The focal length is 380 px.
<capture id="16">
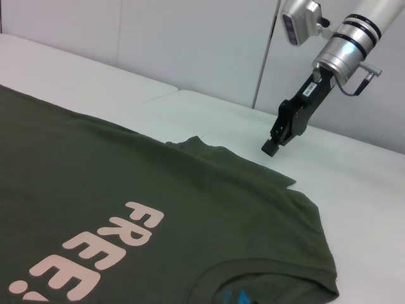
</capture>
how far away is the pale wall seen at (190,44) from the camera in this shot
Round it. 88cm
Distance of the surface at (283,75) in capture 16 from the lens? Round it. 82cm
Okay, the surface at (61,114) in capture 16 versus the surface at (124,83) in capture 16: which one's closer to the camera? the surface at (61,114) in capture 16
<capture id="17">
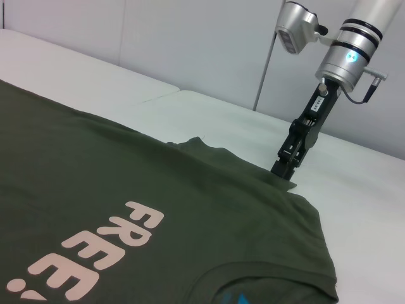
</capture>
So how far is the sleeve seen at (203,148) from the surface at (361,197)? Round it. 24cm
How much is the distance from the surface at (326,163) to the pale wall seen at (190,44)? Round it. 42cm
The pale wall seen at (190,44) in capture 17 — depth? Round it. 88cm
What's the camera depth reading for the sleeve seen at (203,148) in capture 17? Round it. 59cm
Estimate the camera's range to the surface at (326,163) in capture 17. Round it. 67cm
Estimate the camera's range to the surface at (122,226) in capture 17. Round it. 39cm
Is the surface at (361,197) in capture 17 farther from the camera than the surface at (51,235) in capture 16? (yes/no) yes
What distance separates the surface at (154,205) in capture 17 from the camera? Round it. 43cm
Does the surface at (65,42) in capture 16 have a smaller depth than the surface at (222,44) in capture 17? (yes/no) no
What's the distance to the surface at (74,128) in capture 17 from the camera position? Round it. 58cm
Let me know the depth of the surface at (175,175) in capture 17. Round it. 51cm
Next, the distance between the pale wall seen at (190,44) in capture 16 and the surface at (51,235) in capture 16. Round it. 62cm
